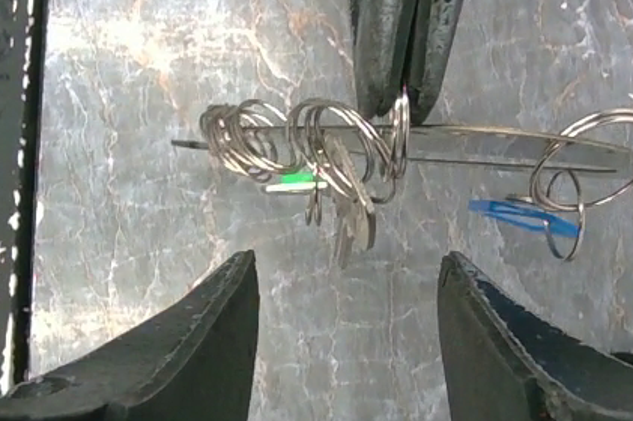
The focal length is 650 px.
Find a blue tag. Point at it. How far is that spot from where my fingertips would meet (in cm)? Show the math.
Where the fingertips would meet: at (347, 265), depth ≈ 15.0 cm
Blue tag: at (514, 212), depth ≈ 35.8 cm
Ahead = object depth - fingertip depth = 35.8 - 15.0 = 20.8 cm
Right of the fingertips ≈ 9.0 cm
Down from the fingertips ≈ -0.5 cm
Total distance = √(ahead² + right² + down²) = √(20.8² + 9.0² + (-0.5)²) = 22.7 cm
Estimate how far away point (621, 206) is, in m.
0.37
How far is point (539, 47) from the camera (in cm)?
36.9
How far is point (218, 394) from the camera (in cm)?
10.3
